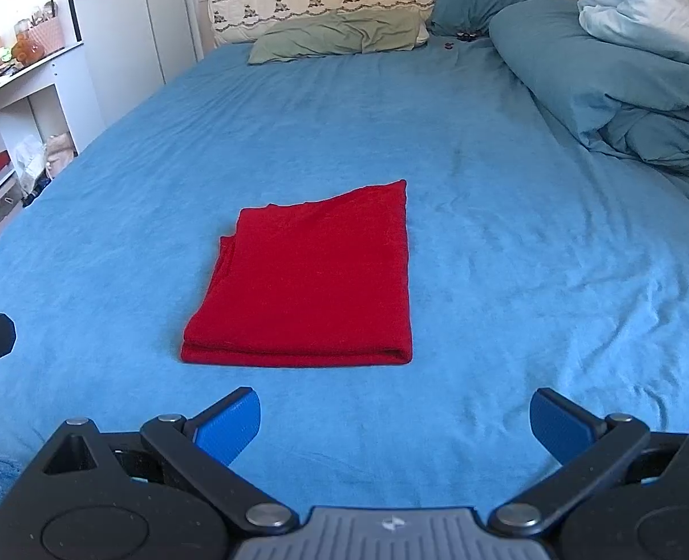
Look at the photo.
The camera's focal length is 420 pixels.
The estimated depth of the point at <151, 78> from the camera is 1.5 m.
The camera depth at the point at <96, 82> is 1.1 m.
The z-distance from the camera to the point at <186, 4> is 1.6 m.
From the viewpoint of this photo, the point at <142, 16> is 1.3 m away.
